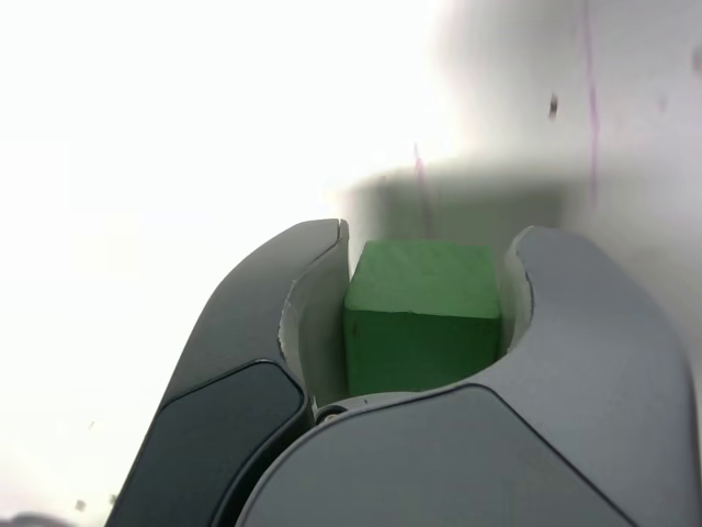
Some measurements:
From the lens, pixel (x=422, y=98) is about 15.4 centimetres away.
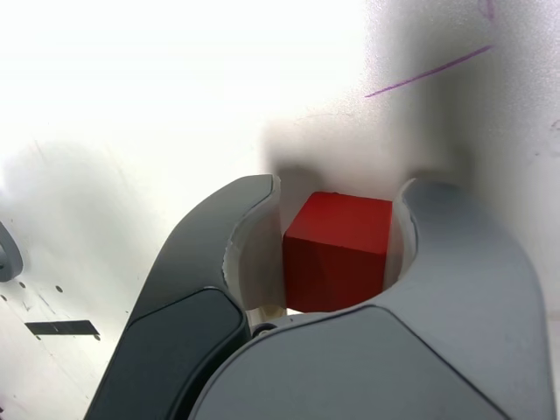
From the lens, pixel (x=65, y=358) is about 42.3 centimetres away.
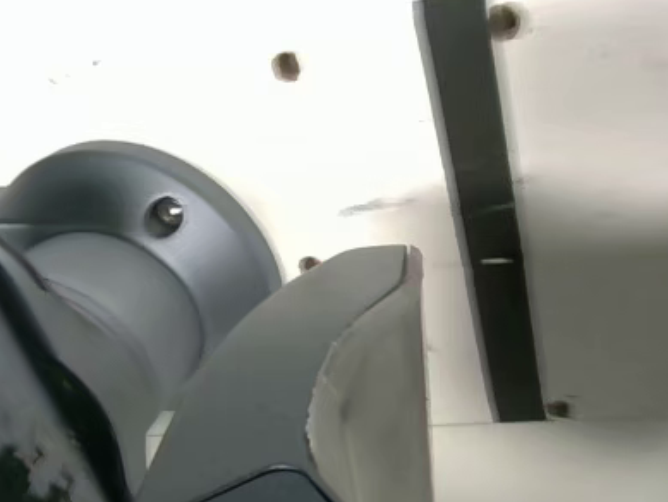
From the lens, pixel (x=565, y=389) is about 23.1 centimetres away.
